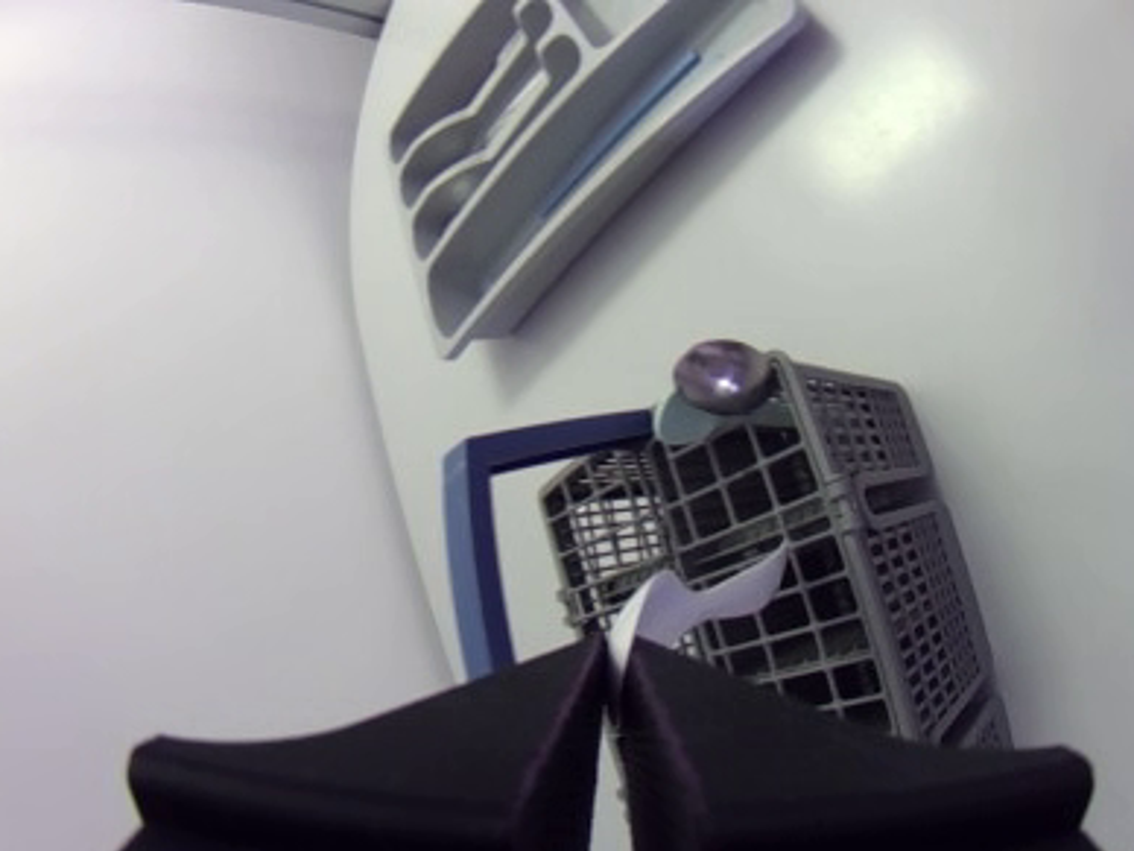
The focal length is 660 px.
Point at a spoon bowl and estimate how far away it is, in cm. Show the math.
Pixel: (723, 372)
Endpoints: (673, 377), (773, 377)
Apparent span = 773 - 673 = 100 px
Real span ≈ 3.4 cm
Distance from the camera = focal length × real span / apparent span = 660 × 3.4 / 100 = 22.4 cm
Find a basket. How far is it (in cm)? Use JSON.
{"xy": [857, 557], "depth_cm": 20.1}
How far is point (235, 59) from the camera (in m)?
0.840
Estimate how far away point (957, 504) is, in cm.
28.6
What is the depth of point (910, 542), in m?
0.234
